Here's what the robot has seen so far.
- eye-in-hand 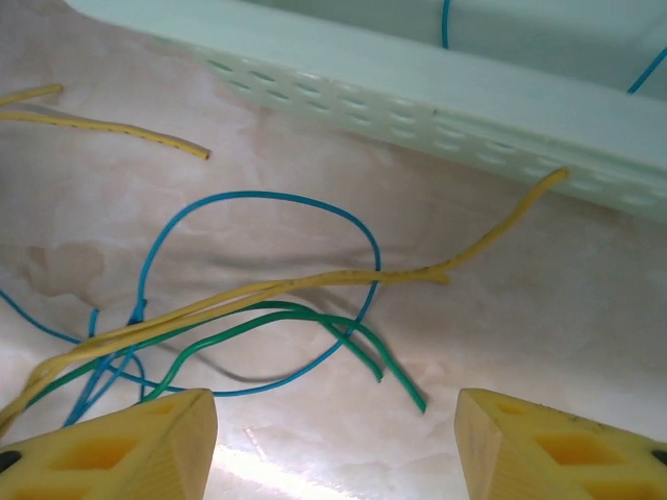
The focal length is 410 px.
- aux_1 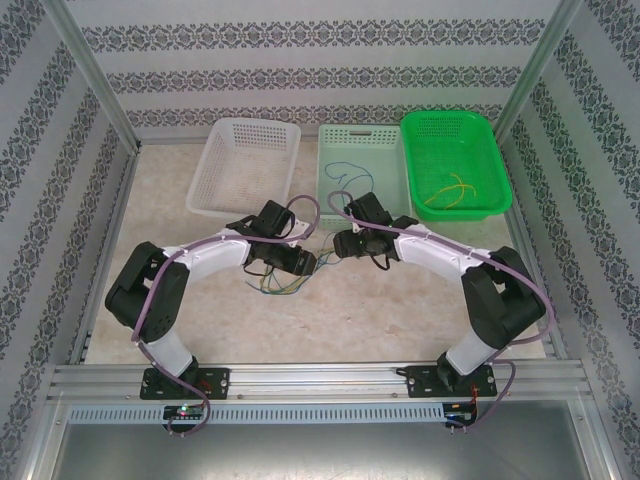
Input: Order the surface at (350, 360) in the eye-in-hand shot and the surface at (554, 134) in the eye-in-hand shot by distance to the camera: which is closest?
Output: The surface at (554, 134) in the eye-in-hand shot.
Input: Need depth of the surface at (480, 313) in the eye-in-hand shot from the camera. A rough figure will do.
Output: 6 inches.
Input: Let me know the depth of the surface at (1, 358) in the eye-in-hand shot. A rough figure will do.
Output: 7 inches.
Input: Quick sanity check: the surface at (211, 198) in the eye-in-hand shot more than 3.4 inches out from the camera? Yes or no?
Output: Yes.
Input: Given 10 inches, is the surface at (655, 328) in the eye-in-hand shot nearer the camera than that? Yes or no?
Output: Yes.
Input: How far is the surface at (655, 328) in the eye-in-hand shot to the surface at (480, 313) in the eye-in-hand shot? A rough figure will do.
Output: 2 inches.
